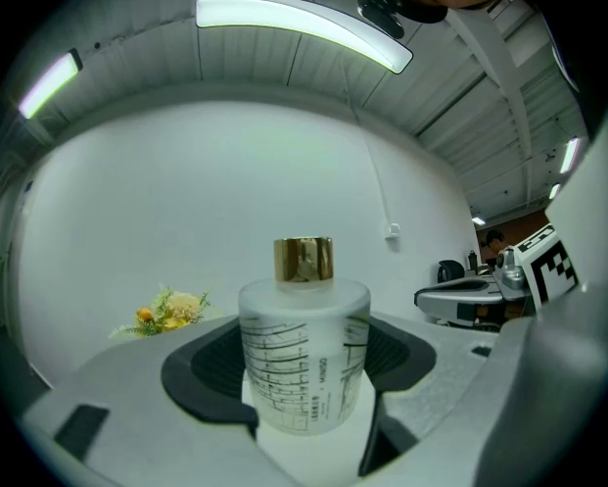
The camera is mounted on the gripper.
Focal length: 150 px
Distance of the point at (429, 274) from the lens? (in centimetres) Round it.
about 79 centimetres

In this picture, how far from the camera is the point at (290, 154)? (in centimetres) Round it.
about 69 centimetres

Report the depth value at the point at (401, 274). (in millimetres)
about 714 millimetres

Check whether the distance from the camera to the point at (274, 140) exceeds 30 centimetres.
yes

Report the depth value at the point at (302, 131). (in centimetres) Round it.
about 76 centimetres

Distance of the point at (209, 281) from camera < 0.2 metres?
no

